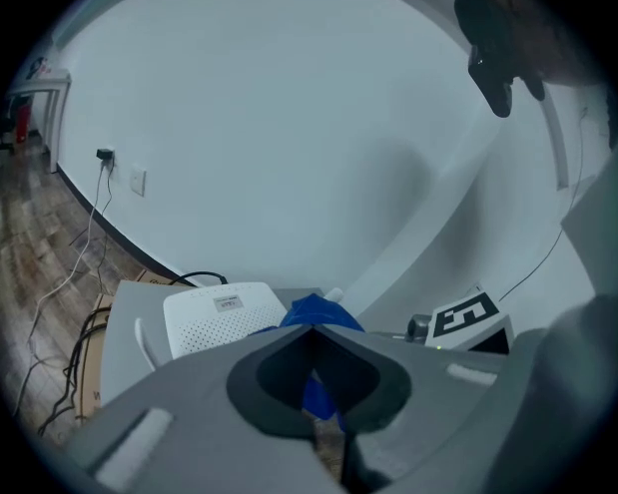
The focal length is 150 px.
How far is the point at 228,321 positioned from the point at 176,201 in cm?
42.1

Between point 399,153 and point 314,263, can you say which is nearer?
point 399,153

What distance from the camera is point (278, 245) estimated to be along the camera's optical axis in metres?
0.423

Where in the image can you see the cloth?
(314,315)

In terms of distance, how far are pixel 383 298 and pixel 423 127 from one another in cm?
46.1

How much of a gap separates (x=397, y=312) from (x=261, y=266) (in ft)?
1.425

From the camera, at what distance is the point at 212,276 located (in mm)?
481

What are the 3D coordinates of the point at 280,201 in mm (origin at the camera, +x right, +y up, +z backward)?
(-73, 116, -368)

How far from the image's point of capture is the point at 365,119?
0.897ft

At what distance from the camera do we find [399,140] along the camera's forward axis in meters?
0.289

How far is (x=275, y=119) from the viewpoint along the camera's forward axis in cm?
28.0

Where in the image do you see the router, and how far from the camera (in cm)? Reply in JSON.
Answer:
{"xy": [215, 315], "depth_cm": 17.2}

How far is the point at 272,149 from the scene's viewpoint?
31.2 cm

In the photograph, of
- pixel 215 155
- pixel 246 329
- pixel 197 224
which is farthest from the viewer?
pixel 197 224

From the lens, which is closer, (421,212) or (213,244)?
(421,212)

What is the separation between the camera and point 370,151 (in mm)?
307

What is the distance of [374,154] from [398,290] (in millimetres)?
346

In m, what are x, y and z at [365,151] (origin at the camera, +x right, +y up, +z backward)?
(0.133, 0.228, -0.309)

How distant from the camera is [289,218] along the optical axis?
0.388m
